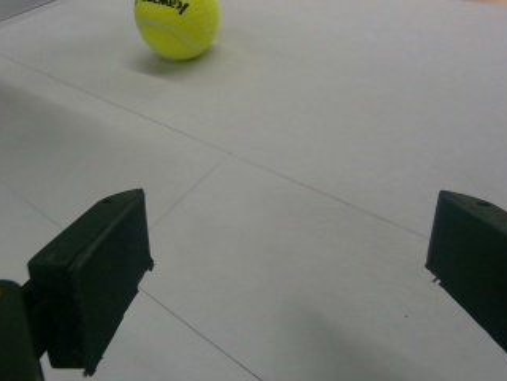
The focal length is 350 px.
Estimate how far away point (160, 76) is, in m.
0.280
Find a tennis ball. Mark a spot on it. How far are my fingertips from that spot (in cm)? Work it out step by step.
Where the fingertips would meet: pixel (283, 210), depth ~ 11.2 cm
Tennis ball: pixel (176, 26), depth ~ 25.5 cm
Forward = object depth - fingertip depth = 25.5 - 11.2 = 14.3 cm
Right of the fingertips ~ -6.8 cm
Down from the fingertips ~ -12.8 cm
Distance = sqrt(forward**2 + right**2 + down**2) = sqrt(14.3**2 + (-6.8)**2 + (-12.8)**2) = 20.4 cm
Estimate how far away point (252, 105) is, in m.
0.244
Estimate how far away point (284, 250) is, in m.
0.163
